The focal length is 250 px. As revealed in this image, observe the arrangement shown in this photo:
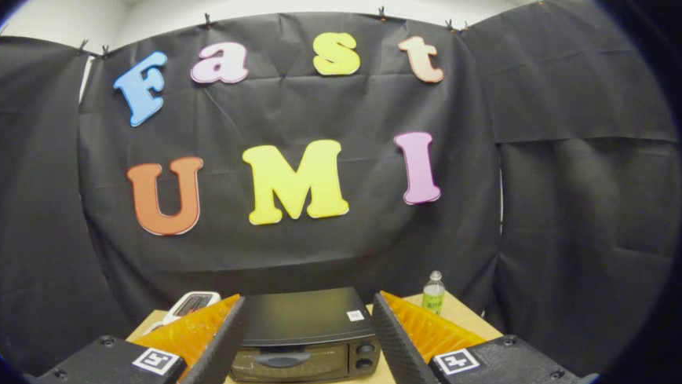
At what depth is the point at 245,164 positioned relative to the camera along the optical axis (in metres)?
0.856

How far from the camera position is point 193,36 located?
78.9 centimetres

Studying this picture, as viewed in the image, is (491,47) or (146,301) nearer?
(146,301)

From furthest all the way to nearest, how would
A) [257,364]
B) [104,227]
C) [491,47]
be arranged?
[491,47], [104,227], [257,364]

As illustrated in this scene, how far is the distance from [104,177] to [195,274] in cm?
58.9

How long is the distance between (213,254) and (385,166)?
29.56 inches

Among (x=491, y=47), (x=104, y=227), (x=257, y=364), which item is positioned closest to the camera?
(x=257, y=364)

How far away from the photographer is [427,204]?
1004 millimetres

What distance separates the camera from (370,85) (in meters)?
0.987

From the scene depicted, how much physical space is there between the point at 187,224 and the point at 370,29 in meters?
1.302

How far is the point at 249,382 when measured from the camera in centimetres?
38.3

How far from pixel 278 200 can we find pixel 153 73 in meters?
0.863

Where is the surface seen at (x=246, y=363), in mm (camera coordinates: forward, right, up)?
(369, -179, -400)

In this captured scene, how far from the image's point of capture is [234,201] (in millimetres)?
835

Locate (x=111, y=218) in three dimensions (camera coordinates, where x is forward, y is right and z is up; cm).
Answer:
(66.3, -88.0, -11.3)

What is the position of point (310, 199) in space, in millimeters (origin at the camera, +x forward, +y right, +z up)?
(904, -109, -29)

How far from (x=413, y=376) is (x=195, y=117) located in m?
1.018

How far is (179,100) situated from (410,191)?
3.320 feet

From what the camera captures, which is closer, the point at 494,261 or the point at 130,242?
the point at 130,242

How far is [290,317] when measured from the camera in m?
0.499

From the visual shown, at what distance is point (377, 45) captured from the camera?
1.004 m

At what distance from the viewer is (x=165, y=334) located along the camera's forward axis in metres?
0.074

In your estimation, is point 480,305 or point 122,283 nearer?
point 122,283
